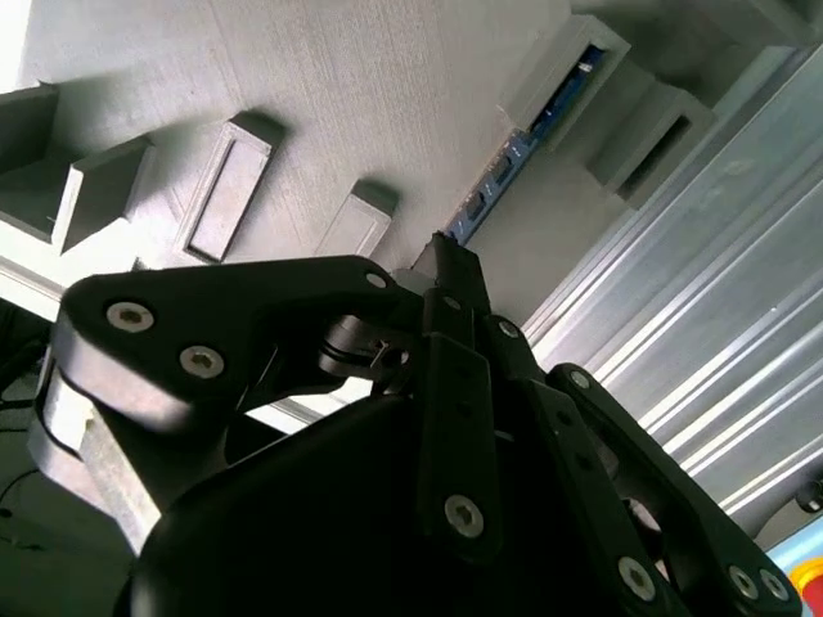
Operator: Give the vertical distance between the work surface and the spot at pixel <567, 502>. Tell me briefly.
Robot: Its height is 5.2in.
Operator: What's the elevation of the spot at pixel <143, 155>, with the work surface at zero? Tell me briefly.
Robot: It's 0.0in up.
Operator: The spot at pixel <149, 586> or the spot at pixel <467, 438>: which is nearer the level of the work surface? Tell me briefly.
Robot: It's the spot at pixel <467, 438>.
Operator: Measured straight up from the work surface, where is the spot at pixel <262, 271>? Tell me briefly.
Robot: It's 3.7in up.
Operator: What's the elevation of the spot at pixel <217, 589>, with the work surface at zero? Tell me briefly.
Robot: Its height is 6.1in.
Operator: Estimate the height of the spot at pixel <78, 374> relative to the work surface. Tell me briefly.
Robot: It's 5.0in up.
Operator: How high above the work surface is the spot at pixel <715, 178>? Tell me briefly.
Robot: It's 0.0in up.
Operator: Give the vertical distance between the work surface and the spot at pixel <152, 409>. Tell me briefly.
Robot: It's 5.2in up.
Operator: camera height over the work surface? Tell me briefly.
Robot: It's 7.3in up.
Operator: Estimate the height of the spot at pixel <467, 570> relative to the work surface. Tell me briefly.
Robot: It's 5.8in up.
